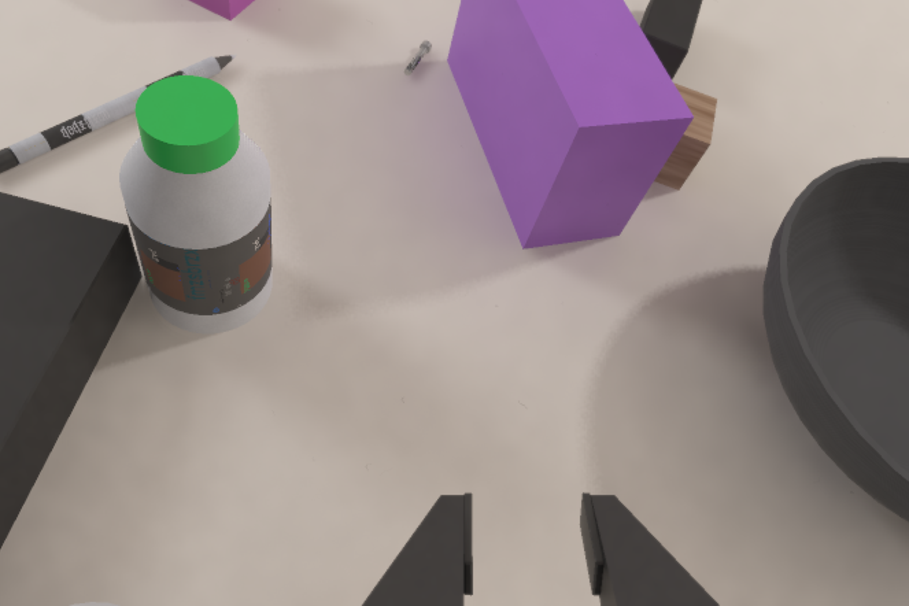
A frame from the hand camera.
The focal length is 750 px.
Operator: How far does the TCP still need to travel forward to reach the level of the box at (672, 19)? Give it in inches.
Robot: 13.7
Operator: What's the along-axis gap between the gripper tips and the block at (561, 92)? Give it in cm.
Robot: 19.6
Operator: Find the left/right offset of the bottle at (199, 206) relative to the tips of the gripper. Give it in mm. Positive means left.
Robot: +97
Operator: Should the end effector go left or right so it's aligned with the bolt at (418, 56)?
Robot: left
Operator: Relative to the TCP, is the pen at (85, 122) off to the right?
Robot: nope
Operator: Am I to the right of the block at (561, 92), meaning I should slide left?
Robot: nope
